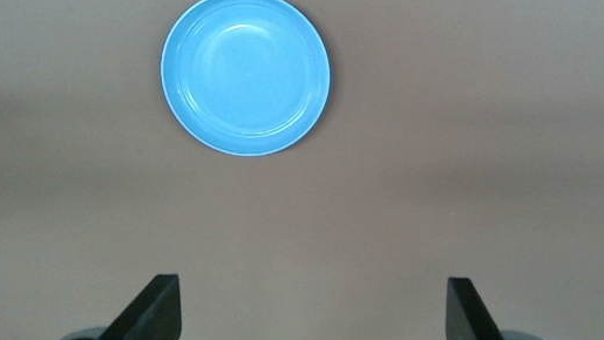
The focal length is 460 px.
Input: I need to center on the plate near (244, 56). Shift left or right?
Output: left
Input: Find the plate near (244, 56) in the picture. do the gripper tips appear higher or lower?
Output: lower
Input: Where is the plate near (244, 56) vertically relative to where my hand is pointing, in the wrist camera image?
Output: up 9.4 centimetres
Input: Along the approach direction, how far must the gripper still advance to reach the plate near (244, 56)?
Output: 39.7 centimetres
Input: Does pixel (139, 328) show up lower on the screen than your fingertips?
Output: yes
